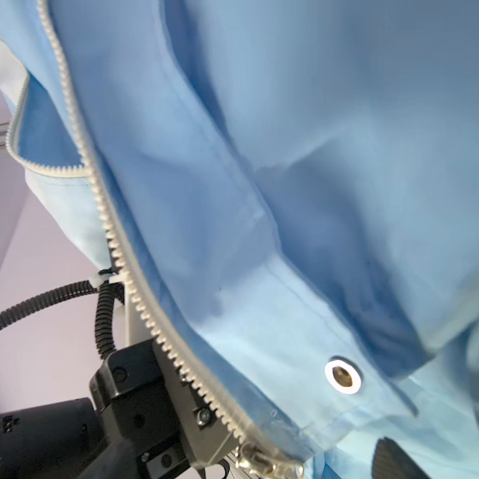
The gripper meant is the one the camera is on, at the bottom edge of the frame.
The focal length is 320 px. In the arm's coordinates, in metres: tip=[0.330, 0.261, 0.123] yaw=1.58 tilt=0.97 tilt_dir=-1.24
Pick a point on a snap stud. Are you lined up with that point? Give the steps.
Snap stud: pixel (342, 378)
Spot straight below the gripper: (322, 394)
Gap right in the picture ≈ 0.003 m
Gap up in the picture ≈ 0.010 m
Picture right, in the arm's axes = (cos(yaw), sin(yaw)) = (cos(1.58), sin(1.58)) = (-0.009, 1.000)
Picture up, in the arm's axes = (-sin(yaw), cos(yaw)) = (-1.000, -0.009)
Move = gap right × picture right + gap up × picture up = 0.003 × (-0.009, 1.000) + 0.010 × (-1.000, -0.009) = (-0.010, 0.003) m
New position = tip + move = (0.330, 0.261) + (-0.010, 0.003) = (0.320, 0.264) m
Length of the move = √((-0.010)² + 0.003²) = 0.010 m
Lined up (within 0.02 m)? 0.010 < 0.02, so yes
